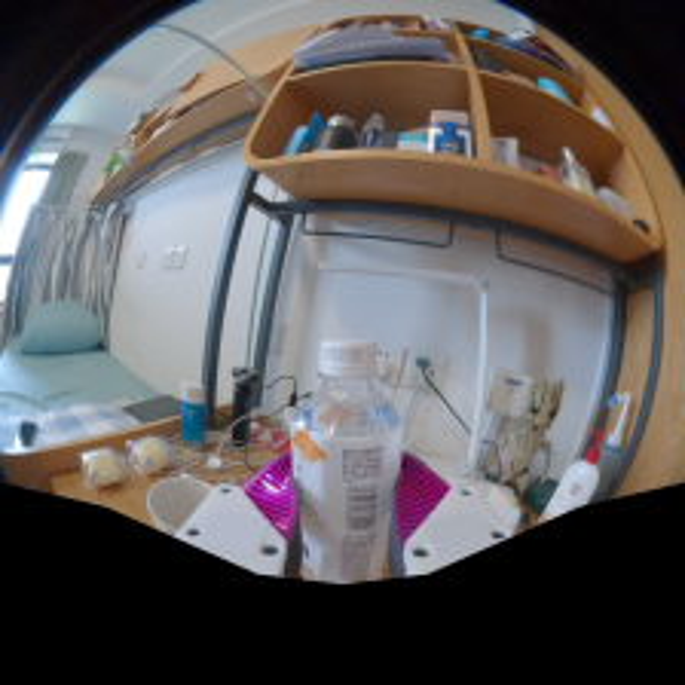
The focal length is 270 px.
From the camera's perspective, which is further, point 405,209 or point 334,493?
point 405,209

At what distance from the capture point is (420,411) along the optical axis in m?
0.538

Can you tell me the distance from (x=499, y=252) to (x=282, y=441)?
55.1cm

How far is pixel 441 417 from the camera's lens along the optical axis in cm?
52.4

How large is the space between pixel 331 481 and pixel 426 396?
0.474m

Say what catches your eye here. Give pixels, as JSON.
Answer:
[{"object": "cluttered wooden desk", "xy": [96, 496]}]

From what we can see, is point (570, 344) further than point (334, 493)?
Yes

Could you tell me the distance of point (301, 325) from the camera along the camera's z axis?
2.076ft

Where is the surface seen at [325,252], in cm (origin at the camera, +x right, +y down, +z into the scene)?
(-4.4, -20.9, 60.5)

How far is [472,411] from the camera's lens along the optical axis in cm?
49.9

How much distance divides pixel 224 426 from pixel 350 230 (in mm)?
516

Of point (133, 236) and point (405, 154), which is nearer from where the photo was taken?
point (405, 154)

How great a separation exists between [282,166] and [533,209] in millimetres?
399

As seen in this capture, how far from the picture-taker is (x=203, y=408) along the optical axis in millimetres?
398

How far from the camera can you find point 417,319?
1.761ft

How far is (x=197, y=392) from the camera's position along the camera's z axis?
1.268 ft

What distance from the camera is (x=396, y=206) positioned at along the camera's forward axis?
42.5 cm

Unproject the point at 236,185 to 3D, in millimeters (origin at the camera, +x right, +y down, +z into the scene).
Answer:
(-352, -513, 716)
